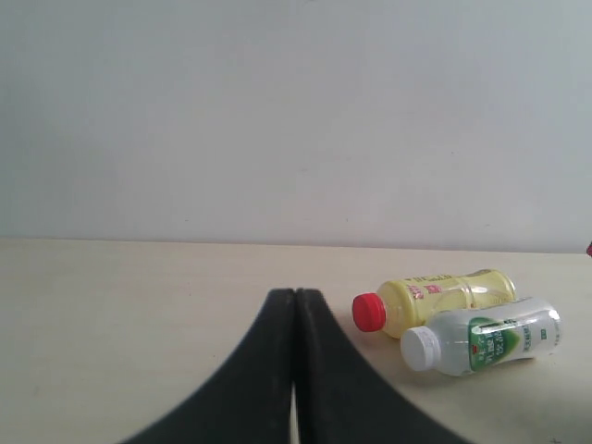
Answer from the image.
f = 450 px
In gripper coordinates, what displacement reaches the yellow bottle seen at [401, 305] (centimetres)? Right by 11.4 centimetres, down by 20.4 centimetres, forward by 31.8 centimetres
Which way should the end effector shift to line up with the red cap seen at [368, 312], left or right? Right
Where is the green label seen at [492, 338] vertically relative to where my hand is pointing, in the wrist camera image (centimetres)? Down by 20.9 centimetres
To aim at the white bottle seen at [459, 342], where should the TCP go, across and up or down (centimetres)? Right by 15.5 centimetres, down by 20.7 centimetres
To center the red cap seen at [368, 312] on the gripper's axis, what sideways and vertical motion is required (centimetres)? Right by 7.8 centimetres, down by 21.2 centimetres
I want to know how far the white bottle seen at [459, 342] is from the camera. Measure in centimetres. 43.6 centimetres
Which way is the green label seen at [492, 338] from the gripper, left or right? Right
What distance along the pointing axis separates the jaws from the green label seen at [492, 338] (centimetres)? 27.1 centimetres
